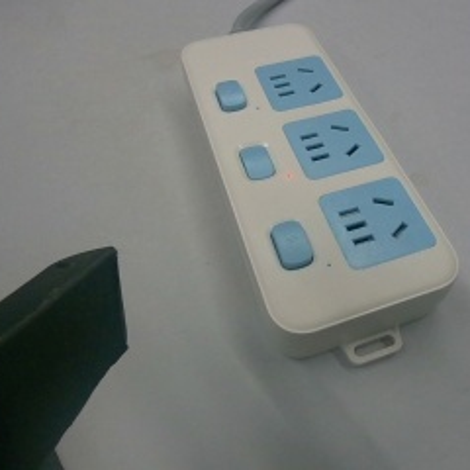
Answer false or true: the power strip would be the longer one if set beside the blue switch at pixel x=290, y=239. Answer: true
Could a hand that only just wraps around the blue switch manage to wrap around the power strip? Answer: no
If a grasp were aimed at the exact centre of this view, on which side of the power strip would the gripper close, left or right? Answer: left
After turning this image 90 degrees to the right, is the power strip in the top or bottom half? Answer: bottom
